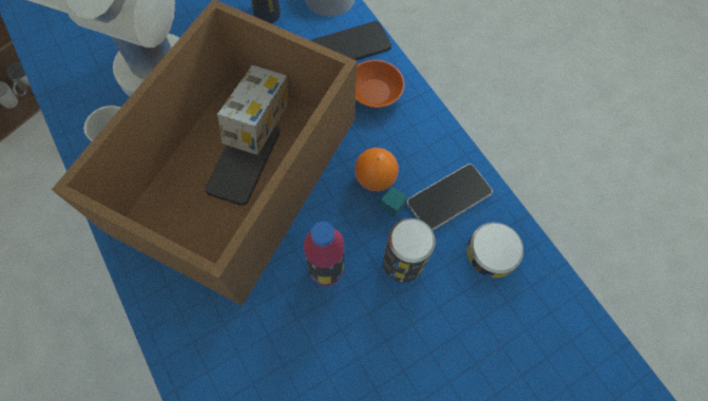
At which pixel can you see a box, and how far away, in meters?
[253, 110], 0.828 meters

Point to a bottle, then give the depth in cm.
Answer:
(324,253), 68.8 cm

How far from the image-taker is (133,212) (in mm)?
854

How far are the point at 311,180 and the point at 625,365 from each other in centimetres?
56.3

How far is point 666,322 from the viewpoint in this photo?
1.701 metres

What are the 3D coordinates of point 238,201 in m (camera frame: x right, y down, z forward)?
(-0.191, 0.000, 0.857)

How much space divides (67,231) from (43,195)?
0.172 metres

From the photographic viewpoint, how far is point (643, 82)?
208.2 centimetres

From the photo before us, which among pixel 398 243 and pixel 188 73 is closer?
pixel 398 243

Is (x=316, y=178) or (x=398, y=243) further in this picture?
(x=316, y=178)

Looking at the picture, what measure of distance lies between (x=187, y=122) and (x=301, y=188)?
25.1 centimetres

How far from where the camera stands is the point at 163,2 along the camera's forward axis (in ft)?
2.641

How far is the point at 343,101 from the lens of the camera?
812 mm

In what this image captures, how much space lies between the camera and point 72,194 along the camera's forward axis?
684 millimetres

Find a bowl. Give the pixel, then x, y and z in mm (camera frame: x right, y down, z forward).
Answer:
(378, 83), at (46, -221, 964)

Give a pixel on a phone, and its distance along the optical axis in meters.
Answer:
(240, 172), 0.877 meters

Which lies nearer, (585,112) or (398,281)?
(398,281)

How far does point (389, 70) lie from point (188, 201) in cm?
43.3

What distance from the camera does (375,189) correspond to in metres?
0.847

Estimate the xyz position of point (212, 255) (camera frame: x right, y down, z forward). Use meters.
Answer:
(-0.226, 0.088, 0.828)

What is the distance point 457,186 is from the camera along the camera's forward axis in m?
0.880
